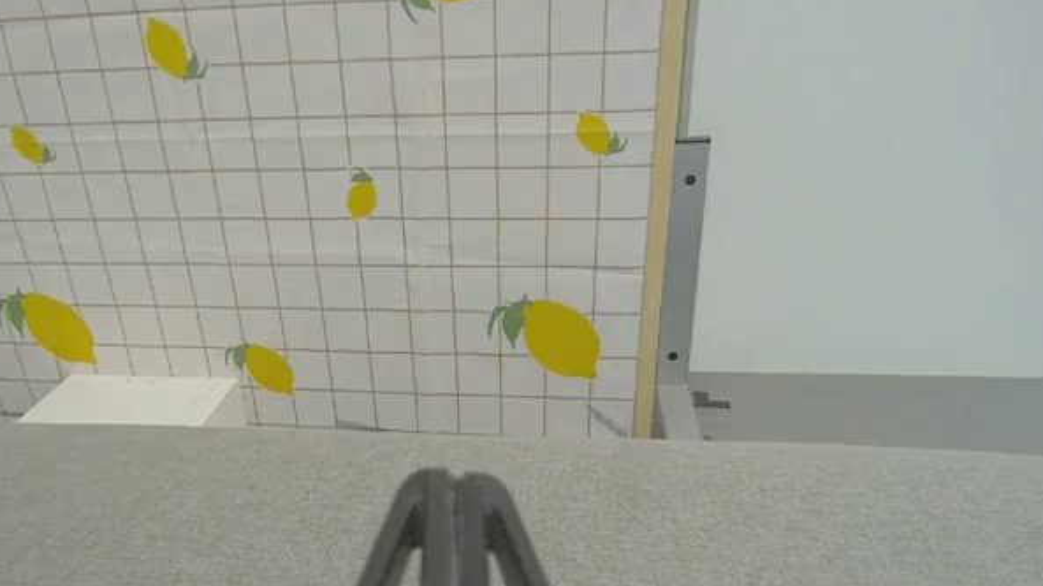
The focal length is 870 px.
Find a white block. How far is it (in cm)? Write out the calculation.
Location: (97, 398)
Endpoints: (43, 399), (242, 402)
Apparent span = √((242 - 43)² + (402 - 399)²) = 199 px
True span ≈ 23.9 cm
Distance = focal length × true span / apparent span = 870 × 23.9 / 199 = 104.5 cm
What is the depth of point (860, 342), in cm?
104.5
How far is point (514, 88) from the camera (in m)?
0.813
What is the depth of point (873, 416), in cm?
109.3
